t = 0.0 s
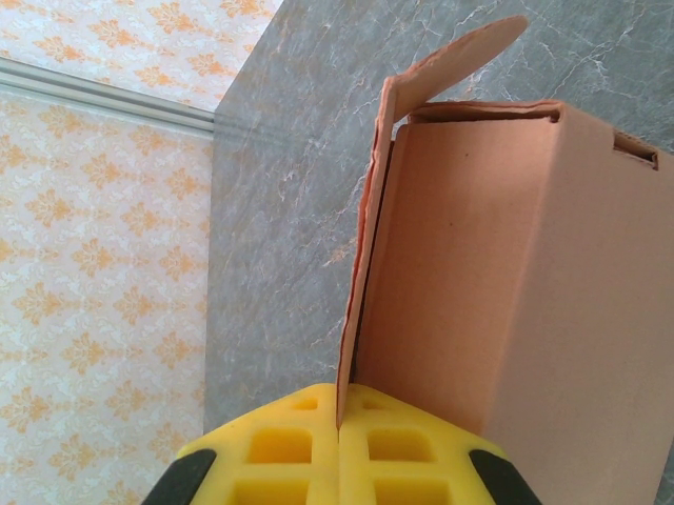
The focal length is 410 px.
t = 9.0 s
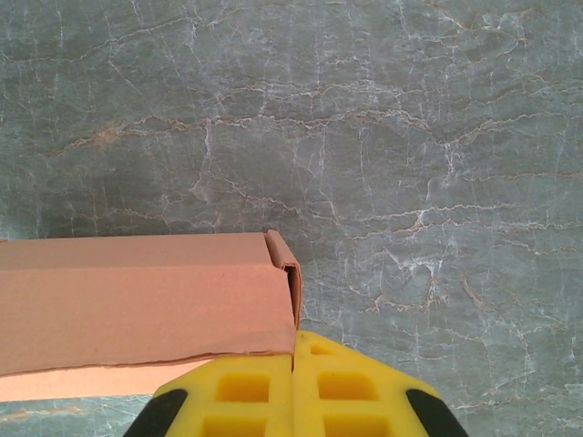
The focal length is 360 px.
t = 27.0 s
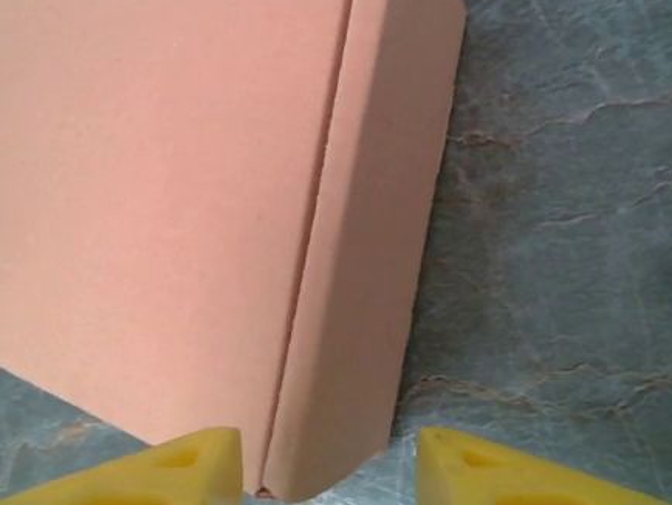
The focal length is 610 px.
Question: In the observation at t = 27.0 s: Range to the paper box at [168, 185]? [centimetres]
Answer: I'd say 12.0 cm.

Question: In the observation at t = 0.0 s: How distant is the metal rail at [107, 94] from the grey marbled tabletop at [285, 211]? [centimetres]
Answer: Just about 45.8 cm.

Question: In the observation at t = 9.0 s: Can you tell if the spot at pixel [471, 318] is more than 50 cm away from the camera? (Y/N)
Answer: N

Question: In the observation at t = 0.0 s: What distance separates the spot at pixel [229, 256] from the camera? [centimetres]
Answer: Estimated at 55.1 cm.

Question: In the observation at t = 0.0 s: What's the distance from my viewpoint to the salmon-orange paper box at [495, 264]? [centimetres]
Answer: Depth: 7.6 cm.

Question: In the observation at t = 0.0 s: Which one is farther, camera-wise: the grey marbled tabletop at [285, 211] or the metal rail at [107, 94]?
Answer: Probably the metal rail.

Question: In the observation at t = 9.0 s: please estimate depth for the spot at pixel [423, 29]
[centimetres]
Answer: That's 21.6 cm.

